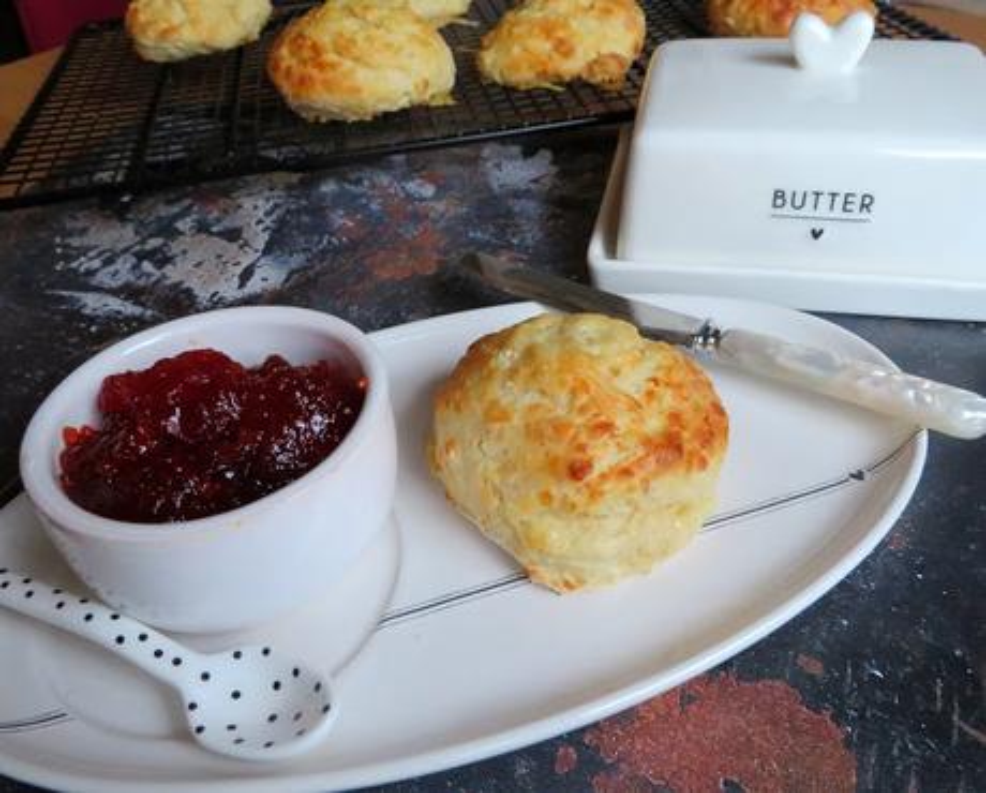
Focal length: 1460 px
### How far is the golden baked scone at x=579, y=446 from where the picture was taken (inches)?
Roughly 12.9 inches from the viewpoint.

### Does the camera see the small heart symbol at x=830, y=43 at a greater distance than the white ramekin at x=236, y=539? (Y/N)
Y

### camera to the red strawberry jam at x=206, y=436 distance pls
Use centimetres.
I'd say 31.9 centimetres.

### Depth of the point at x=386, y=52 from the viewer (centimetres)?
I'd say 54.8 centimetres.

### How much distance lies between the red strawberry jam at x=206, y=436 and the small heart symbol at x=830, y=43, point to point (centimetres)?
My estimate is 22.4 centimetres.

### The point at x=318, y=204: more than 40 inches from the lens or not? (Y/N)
N

